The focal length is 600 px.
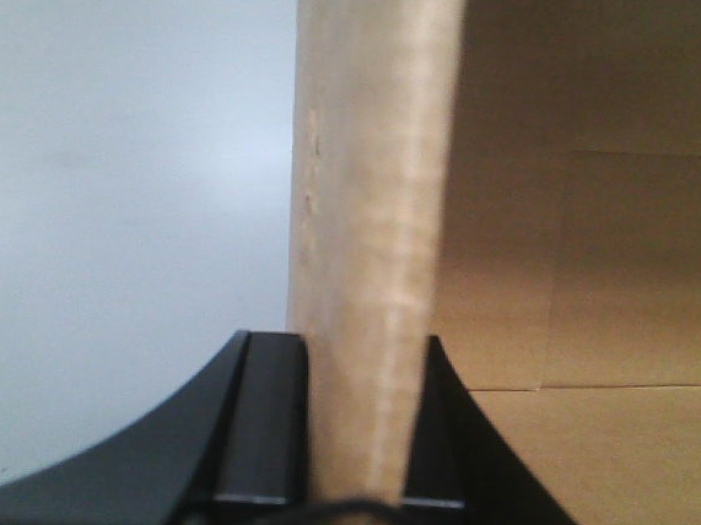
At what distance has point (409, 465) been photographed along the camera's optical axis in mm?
77

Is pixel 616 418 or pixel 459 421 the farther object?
pixel 616 418

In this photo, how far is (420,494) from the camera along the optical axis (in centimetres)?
7.4

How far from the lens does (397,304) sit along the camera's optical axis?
6.6 centimetres

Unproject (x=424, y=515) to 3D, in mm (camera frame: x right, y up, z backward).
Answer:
(9, -30, -73)

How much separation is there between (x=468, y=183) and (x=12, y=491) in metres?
0.30

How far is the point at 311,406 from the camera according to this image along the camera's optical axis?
8.9 centimetres

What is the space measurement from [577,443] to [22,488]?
318mm

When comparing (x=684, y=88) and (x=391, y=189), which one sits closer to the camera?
(x=391, y=189)

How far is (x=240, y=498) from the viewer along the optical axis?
0.244 ft

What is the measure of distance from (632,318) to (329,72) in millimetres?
324

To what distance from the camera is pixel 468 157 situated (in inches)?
13.04

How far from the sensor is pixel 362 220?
0.222 feet

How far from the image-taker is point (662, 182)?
352 millimetres

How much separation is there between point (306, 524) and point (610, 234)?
0.32 metres

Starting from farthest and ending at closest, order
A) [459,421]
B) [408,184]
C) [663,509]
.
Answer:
[663,509], [459,421], [408,184]

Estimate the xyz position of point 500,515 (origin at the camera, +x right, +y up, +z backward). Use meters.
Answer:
(0.017, -0.029, -0.072)

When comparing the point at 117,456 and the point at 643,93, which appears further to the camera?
the point at 643,93

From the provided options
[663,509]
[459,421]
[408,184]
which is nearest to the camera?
[408,184]

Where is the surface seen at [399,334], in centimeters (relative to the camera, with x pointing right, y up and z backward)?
(0.5, -0.8, -6.6)

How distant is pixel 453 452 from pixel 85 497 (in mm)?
45

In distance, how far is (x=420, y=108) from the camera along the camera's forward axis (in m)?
0.06

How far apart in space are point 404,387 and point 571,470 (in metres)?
0.28
